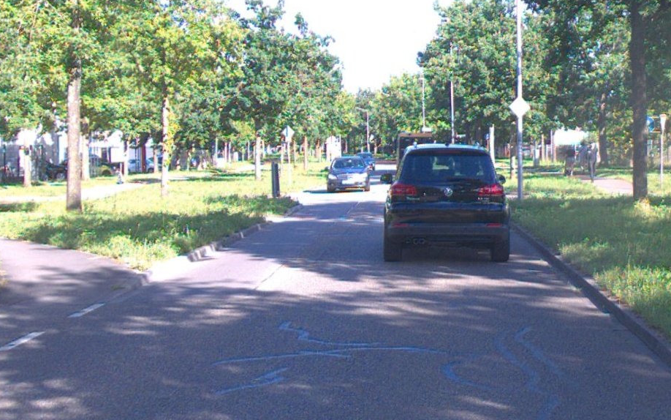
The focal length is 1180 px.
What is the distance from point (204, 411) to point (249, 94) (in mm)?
53077

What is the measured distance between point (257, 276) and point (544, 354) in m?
6.90

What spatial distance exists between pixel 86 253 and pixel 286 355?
10.3 m

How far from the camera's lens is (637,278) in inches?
492

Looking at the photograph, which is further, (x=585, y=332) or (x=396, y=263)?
(x=396, y=263)

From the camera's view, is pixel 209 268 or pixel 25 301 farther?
pixel 209 268

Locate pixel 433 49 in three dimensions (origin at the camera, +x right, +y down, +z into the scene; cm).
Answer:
(634, -992, 7628)

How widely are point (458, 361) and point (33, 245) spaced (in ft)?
42.9

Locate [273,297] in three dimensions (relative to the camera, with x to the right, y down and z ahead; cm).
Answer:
(-66, 90, 1303)

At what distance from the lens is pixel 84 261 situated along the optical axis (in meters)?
17.5

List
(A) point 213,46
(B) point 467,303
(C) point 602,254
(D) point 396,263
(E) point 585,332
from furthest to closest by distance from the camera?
1. (A) point 213,46
2. (D) point 396,263
3. (C) point 602,254
4. (B) point 467,303
5. (E) point 585,332

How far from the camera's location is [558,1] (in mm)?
21555

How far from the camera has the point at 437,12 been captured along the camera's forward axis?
65847 millimetres

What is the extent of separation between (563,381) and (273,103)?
53973 millimetres

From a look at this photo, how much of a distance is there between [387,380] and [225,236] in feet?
45.8

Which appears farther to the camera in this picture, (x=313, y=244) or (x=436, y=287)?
(x=313, y=244)

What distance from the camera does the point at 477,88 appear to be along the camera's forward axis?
176ft

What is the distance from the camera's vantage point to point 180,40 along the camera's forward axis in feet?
114

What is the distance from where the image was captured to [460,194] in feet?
52.6

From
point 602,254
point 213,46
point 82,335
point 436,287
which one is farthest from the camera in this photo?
point 213,46

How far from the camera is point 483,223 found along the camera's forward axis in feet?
52.8

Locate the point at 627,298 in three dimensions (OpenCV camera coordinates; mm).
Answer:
(2852, 838, 11386)

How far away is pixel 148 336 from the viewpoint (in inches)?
419
